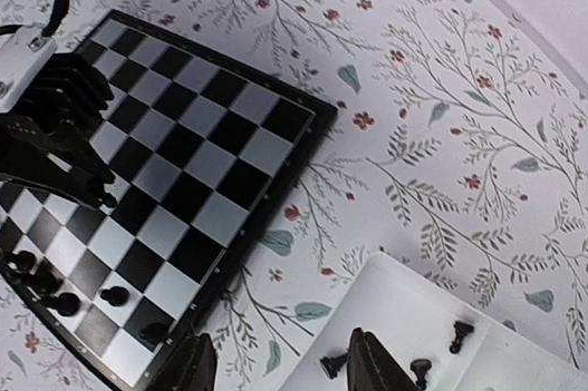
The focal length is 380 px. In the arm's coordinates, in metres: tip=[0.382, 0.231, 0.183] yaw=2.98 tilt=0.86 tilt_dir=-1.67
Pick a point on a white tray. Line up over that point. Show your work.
White tray: pixel (406, 320)
Where the gripper would land: (296, 329)
Offset right in the image ≈ 0.080 m
Offset up in the image ≈ 0.001 m
Image right, in the arm's axes = (cos(yaw), sin(yaw)) = (cos(2.98), sin(2.98)) = (-0.987, 0.161)
Image up, in the arm's axes = (-sin(yaw), cos(yaw)) = (-0.161, -0.987)
Move = offset right * image right + offset up * image up = 0.080 * (-0.987, 0.161) + 0.001 * (-0.161, -0.987) = (-0.079, 0.012) m
New position = tip + move = (0.382, 0.231) + (-0.079, 0.012) = (0.303, 0.243) m
Distance to move = sqrt((-0.079)^2 + 0.012^2) = 0.080 m
Lined up already (within 0.02 m)? 0.080 >= 0.02, so no
